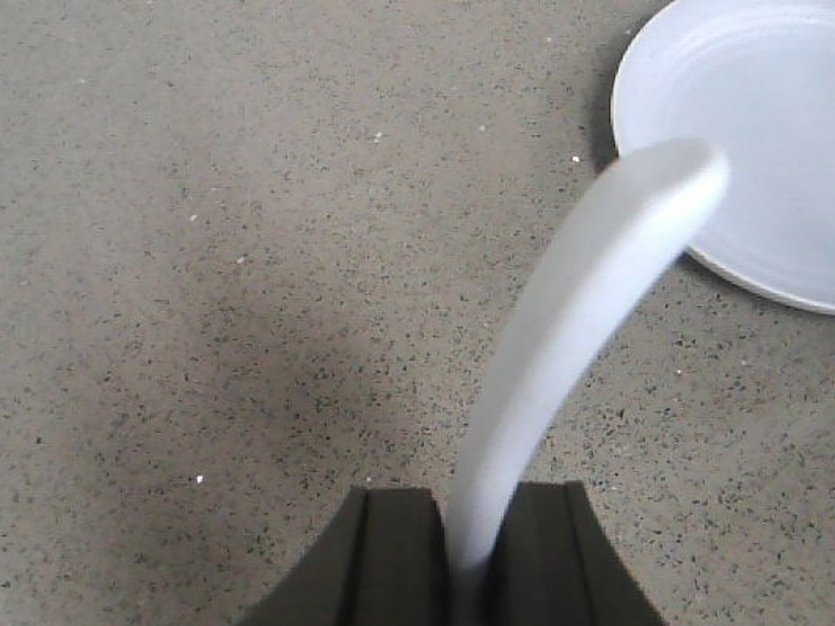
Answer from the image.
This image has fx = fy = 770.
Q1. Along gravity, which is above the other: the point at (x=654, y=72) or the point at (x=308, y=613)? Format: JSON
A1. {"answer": "point at (x=308, y=613)"}

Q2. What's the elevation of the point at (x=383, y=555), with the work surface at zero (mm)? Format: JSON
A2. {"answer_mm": 234}

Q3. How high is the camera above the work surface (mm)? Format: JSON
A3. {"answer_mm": 329}

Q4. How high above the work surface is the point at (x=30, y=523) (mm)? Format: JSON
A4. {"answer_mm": 0}

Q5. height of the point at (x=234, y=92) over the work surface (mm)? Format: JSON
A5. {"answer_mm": 0}

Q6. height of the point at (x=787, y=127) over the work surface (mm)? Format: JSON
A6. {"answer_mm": 18}

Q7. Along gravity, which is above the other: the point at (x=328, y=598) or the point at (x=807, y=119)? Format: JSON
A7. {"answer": "point at (x=328, y=598)"}

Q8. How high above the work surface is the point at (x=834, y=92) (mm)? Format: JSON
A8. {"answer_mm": 17}

